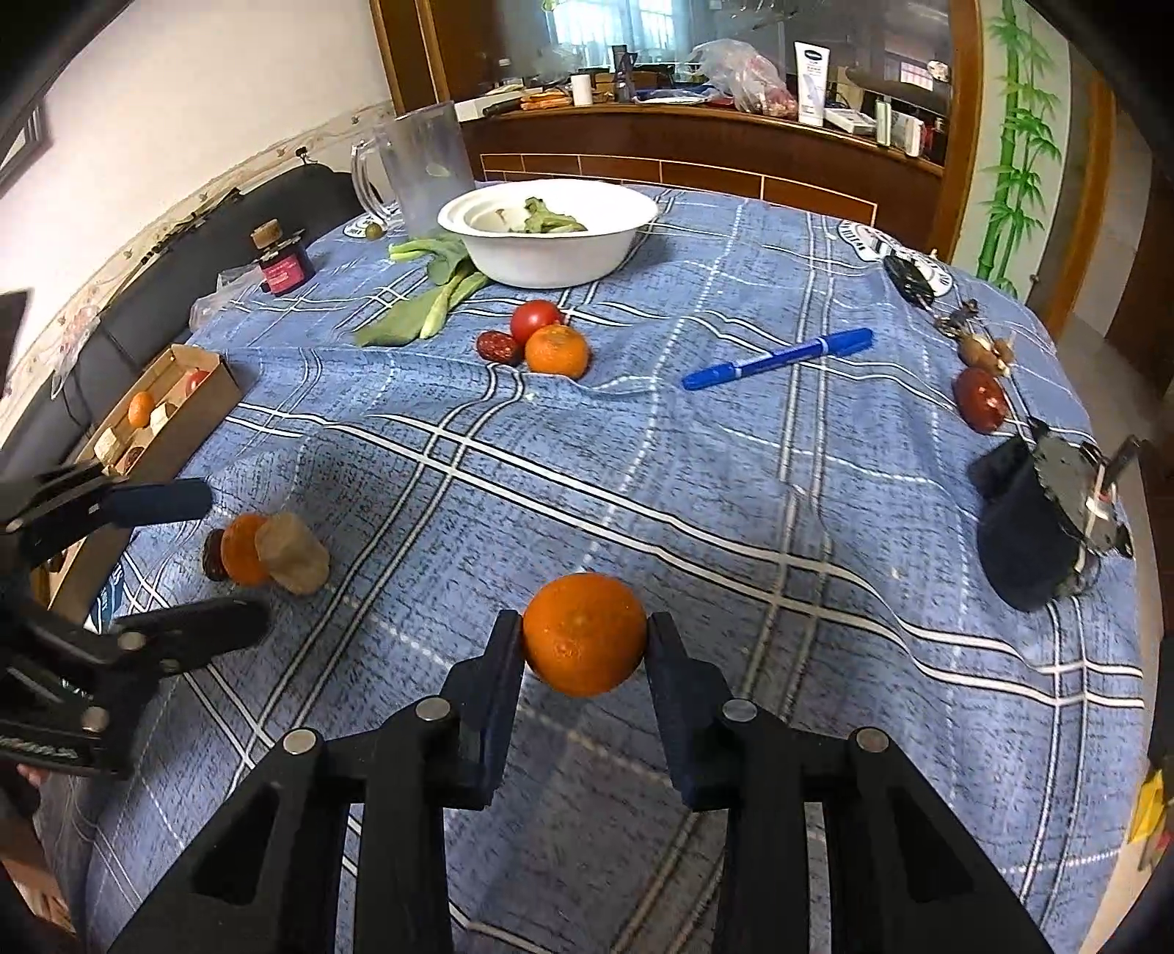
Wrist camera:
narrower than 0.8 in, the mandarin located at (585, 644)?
No
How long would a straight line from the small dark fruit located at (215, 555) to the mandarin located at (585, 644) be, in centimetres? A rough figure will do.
19
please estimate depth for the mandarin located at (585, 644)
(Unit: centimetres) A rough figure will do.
10
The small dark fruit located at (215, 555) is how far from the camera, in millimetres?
169
